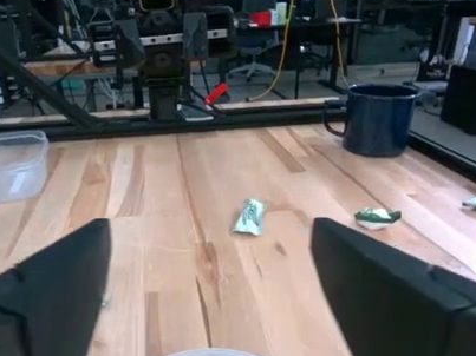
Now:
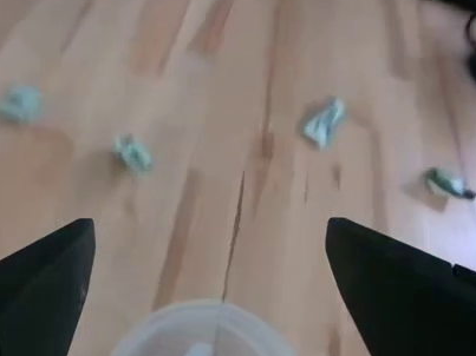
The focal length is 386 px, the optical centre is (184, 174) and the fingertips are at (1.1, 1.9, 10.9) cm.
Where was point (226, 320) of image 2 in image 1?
out of view
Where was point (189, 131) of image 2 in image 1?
[136, 268]
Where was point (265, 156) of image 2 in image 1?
[210, 259]
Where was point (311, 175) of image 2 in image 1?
[257, 255]
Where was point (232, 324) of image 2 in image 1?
out of view
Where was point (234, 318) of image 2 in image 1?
[225, 354]
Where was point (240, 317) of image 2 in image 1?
[230, 352]
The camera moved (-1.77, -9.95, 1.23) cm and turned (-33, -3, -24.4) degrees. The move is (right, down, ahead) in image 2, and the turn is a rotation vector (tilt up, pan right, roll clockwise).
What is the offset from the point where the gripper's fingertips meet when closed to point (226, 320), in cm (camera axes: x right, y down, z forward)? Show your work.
Same point in image 1: out of view, so can't triangulate
Depth: about 20.7 cm
Right of the camera = (x - centre x) * depth / focal length = (226 - 184) * 20.7 / 386 = 2.3 cm
Down from the camera = (y - centre y) * depth / focal length = (320 - 174) * 20.7 / 386 = 7.8 cm
Offset = (right, down, depth) - fingertips = (2.3, 7.8, 20.7) - (1.1, 1.9, 10.9) = (1.2, 5.9, 9.8) cm
Between the fingers? no
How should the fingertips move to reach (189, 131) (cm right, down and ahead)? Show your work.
Same point in image 1: (136, 268)
Lens distortion: small
Corrected for the turn = (136, 268) rotated by (33, 3, 24.4) degrees = (168, 20)
Parallax in y = 20 - 131 = -111 px
Pixels from centre = 20 - 174 = -154 px
Depth = (focal length * move down - pixels from centre * move ahead) / parallax = (386 * (-9.95) - (-154) * 1.23) / (-111) = (-3840.7 - (-189.42)) / (-111) = -3651.28 / (-111) = 32.9 cm
Right of the camera = (x - centre x) * depth / focal length = (189 - 184) * 32.9 / 386 = 0.4 cm
Down from the camera = (y - centre y) * depth / focal length = (131 - 174) * 32.9 / 386 = -3.7 cm
Offset = (right, down, depth) - fingertips = (0.4, -3.7, 32.9) - (1.1, 1.9, 10.9) = (-0.7, -5.6, 22.0) cm
Between the fingers? no
